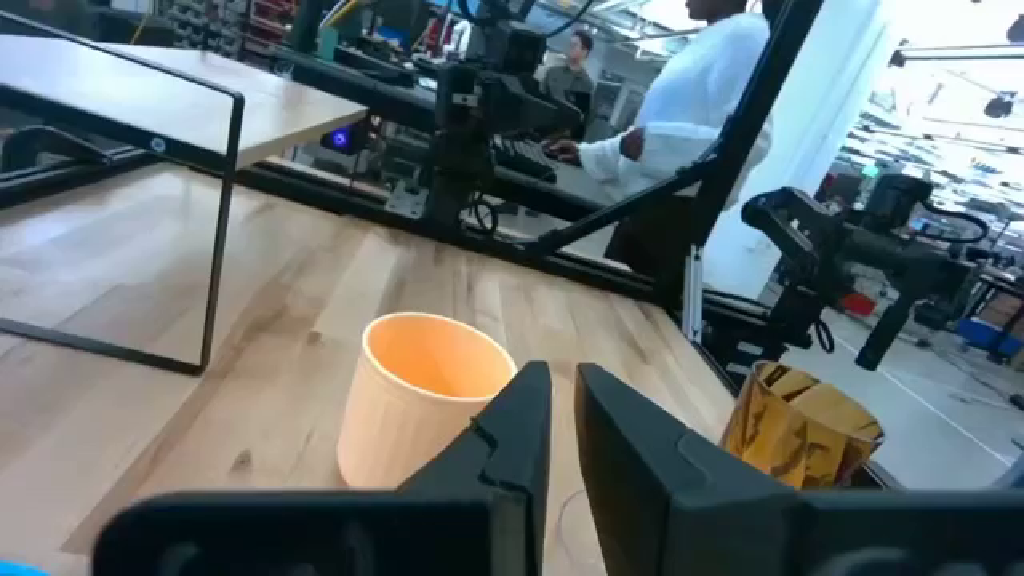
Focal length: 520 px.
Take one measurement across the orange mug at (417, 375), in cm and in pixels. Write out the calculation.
Real size ≈ 10.0 cm
Opposite edges: (336, 461), (465, 325)
Apparent size = √((465 - 336)² + (461 - 325)²) = 187 px
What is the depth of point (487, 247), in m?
0.65
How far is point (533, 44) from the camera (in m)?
0.49
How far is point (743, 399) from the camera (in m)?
0.36
